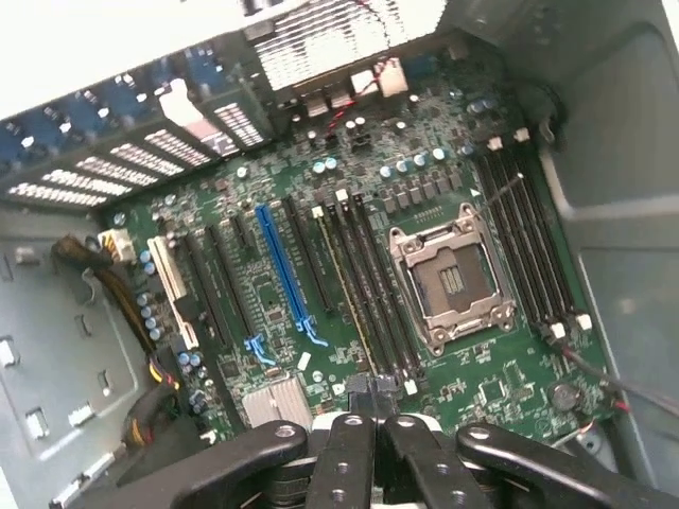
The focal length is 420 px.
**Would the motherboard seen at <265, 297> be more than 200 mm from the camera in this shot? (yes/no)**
yes

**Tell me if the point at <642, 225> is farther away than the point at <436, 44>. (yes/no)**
no

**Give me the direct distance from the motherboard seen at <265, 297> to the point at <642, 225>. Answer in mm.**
about 250 mm

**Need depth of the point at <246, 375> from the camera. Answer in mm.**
about 323 mm

